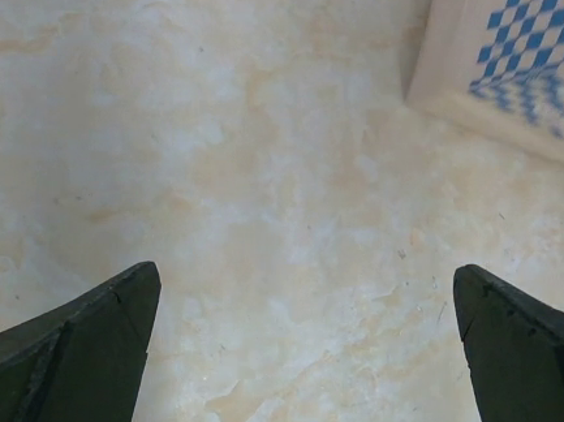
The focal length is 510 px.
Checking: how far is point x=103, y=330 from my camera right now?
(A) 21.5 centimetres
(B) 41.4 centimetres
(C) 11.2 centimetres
(C) 11.2 centimetres
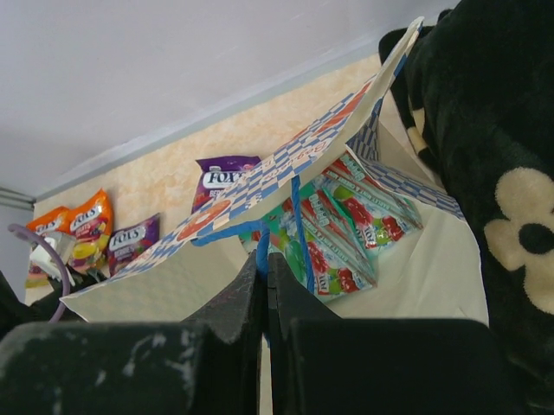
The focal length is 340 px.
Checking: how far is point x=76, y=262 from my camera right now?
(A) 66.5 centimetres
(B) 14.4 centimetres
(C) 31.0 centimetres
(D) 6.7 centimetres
(A) 66.5 centimetres
